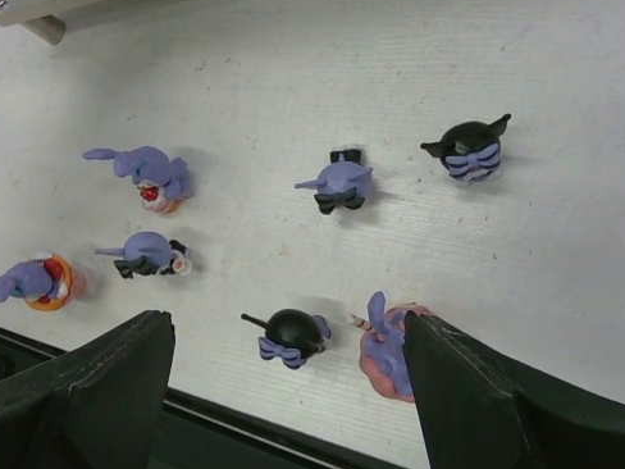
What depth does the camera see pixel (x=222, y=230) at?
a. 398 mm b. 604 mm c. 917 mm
a
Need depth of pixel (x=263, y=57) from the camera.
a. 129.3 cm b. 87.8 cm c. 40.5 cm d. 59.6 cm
c
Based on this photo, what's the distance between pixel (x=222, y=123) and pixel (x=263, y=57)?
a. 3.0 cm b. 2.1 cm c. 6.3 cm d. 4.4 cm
c
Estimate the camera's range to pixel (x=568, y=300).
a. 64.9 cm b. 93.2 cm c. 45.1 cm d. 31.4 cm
d
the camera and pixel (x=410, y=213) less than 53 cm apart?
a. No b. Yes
b
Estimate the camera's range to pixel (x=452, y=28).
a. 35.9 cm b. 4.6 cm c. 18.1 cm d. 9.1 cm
a
